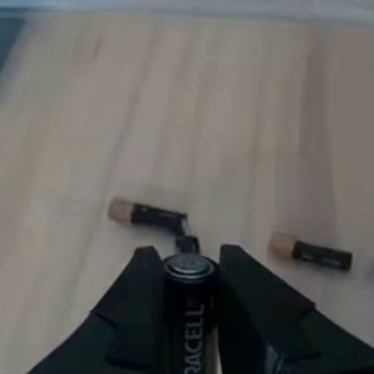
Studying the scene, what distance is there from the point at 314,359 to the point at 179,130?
285mm

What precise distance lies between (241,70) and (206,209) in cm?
11.4

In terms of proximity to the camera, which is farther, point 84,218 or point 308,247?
point 84,218

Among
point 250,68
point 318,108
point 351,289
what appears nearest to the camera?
point 351,289

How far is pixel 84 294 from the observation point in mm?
290

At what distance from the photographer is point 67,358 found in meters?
0.059

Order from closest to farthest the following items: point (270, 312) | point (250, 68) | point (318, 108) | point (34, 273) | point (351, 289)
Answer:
1. point (270, 312)
2. point (351, 289)
3. point (34, 273)
4. point (318, 108)
5. point (250, 68)

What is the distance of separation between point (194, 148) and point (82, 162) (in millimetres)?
79

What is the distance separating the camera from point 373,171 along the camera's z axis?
30.0 cm

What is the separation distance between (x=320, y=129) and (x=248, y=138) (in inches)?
1.74

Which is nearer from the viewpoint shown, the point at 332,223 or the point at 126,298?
the point at 126,298

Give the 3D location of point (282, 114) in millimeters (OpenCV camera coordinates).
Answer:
(62, -48, 332)

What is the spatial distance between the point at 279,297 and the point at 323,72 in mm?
291

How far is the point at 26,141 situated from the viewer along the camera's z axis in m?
0.360

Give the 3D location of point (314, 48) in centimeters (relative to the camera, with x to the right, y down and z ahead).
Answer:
(8.8, -9.7, 35.6)

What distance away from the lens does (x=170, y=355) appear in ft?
0.316

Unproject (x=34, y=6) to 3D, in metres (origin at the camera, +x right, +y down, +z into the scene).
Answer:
(-0.065, -0.076, 0.201)

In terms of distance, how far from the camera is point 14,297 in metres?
0.296

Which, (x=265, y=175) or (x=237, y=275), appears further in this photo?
(x=265, y=175)

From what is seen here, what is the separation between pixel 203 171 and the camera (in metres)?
0.320

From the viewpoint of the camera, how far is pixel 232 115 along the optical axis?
0.339 metres

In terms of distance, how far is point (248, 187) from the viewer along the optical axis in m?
0.309

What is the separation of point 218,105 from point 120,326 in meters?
0.288
